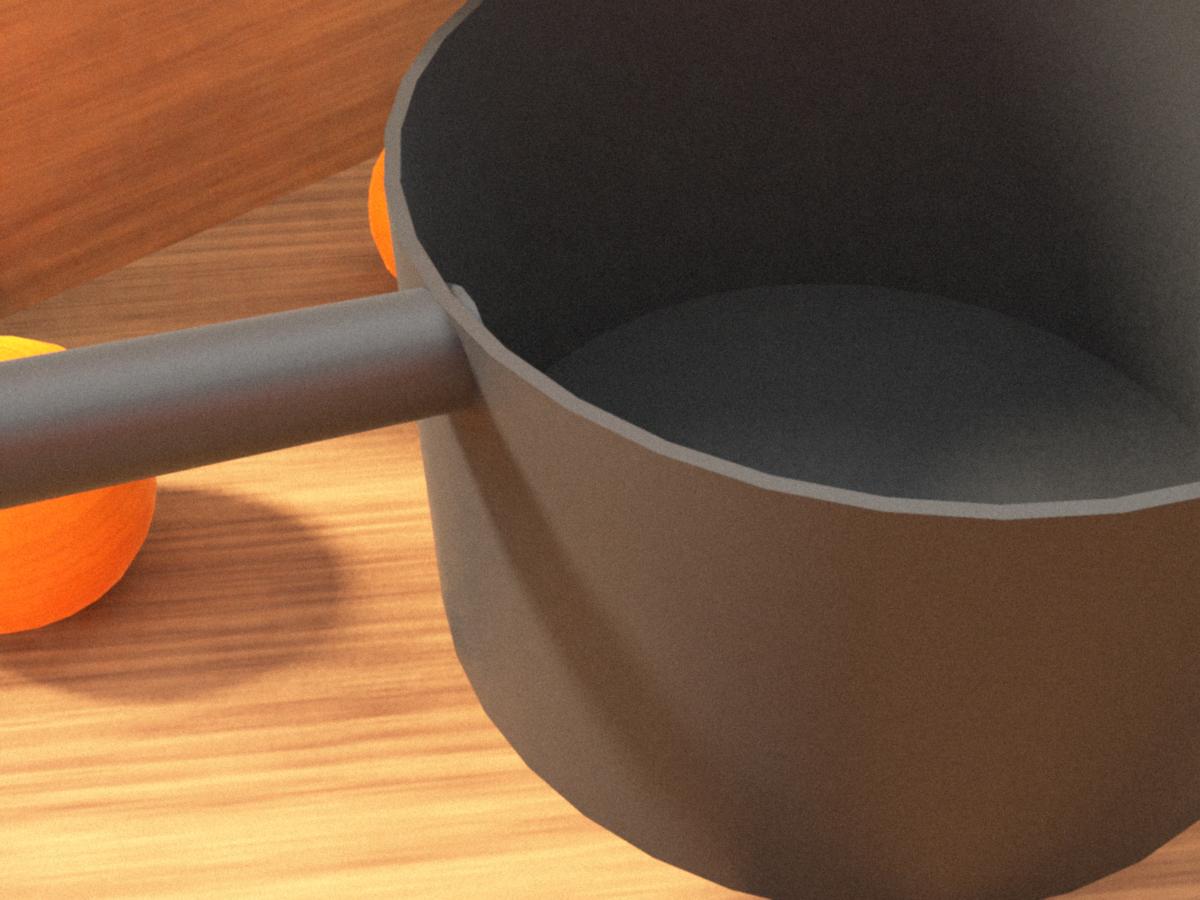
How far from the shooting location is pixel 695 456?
25.6 centimetres

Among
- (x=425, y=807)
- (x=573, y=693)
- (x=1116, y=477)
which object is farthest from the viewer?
(x=1116, y=477)

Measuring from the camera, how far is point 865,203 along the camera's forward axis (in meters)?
0.444

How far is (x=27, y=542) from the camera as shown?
0.345m

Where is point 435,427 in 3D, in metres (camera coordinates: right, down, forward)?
(-0.031, -0.004, 0.317)

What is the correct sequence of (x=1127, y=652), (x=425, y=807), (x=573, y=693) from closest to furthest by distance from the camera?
1. (x=1127, y=652)
2. (x=573, y=693)
3. (x=425, y=807)

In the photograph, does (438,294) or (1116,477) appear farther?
(1116,477)

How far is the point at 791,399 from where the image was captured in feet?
1.409

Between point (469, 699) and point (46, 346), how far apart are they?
0.119 metres

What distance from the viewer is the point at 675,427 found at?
422mm

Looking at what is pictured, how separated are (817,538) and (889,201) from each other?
0.208 meters

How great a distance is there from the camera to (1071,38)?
39.7 centimetres

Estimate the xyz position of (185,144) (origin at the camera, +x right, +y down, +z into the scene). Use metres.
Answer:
(-0.114, -0.084, 0.466)

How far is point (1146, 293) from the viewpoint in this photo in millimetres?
419

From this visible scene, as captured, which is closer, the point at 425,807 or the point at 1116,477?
the point at 425,807

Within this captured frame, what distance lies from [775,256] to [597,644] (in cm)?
18.3

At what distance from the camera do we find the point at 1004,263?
1.455 feet

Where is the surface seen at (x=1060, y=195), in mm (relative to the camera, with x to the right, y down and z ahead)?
(114, -63, 422)

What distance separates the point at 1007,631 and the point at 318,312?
0.396 ft

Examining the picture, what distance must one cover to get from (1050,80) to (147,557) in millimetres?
242

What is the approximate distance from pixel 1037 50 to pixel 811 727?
19.4 cm

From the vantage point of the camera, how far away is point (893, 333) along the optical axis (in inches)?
17.63
